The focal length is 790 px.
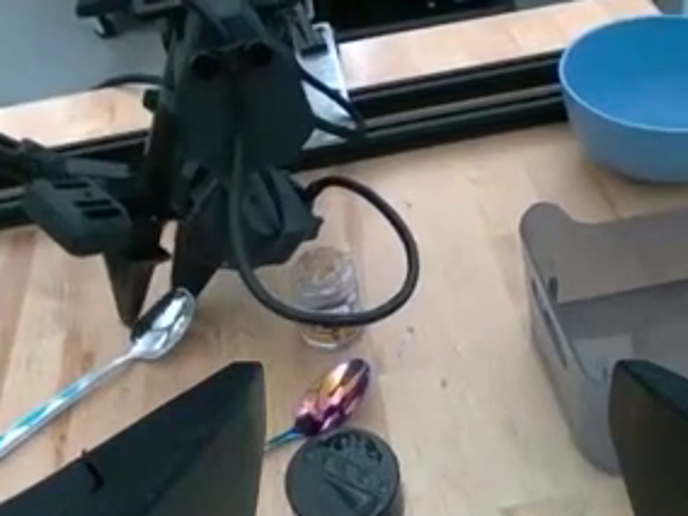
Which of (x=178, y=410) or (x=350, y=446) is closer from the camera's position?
(x=178, y=410)

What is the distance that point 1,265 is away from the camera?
58.3 cm

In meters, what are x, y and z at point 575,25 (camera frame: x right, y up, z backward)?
(0.212, 0.213, -0.711)

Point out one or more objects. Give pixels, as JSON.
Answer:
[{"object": "small glass", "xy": [328, 284]}]

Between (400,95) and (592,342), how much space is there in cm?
27.4

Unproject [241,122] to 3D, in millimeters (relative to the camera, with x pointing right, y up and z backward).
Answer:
(-46, 62, -356)

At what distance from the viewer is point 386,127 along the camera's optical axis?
2.023ft

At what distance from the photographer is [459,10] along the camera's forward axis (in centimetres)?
222.2

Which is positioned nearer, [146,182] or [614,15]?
[146,182]

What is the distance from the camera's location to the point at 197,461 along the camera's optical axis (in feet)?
0.249

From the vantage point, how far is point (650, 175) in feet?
1.717

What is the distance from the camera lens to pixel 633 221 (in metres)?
0.456

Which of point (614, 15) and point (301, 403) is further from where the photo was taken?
point (614, 15)

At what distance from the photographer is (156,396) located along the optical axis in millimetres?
475

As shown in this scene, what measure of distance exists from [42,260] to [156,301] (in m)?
0.122

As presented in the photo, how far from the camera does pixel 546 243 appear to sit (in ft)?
1.455

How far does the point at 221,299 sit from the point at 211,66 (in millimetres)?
218

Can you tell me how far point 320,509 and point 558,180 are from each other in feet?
1.180
